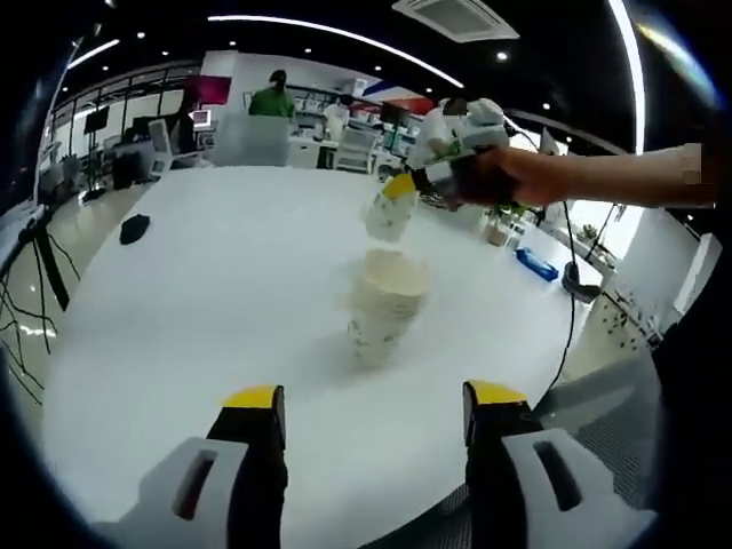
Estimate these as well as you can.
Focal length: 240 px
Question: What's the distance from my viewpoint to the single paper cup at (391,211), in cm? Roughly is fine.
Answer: 33 cm.

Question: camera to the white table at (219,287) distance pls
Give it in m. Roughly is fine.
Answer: 0.30 m, roughly.

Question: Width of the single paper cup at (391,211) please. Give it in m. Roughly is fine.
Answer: Just about 0.06 m.

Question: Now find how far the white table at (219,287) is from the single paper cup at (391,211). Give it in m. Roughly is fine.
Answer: That's roughly 0.27 m.

